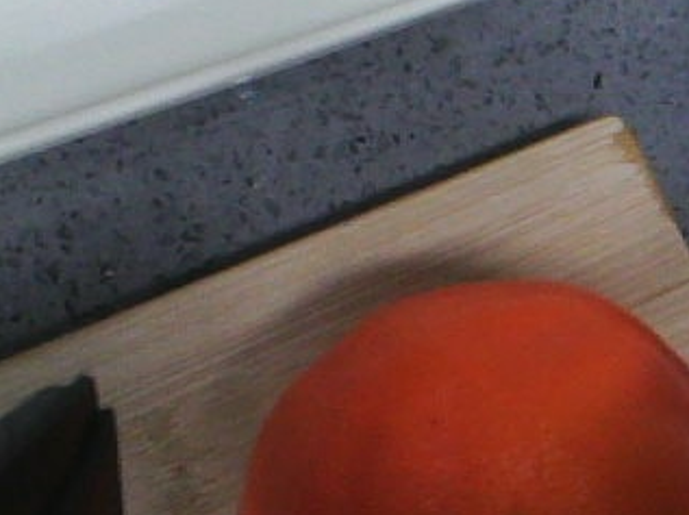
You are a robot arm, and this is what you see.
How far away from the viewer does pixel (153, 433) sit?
176 millimetres.
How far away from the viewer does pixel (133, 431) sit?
176 millimetres.
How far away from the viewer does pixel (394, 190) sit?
201 millimetres.
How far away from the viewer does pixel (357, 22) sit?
195 millimetres.
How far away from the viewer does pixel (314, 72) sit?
203 millimetres.
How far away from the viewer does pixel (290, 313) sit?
181 millimetres.
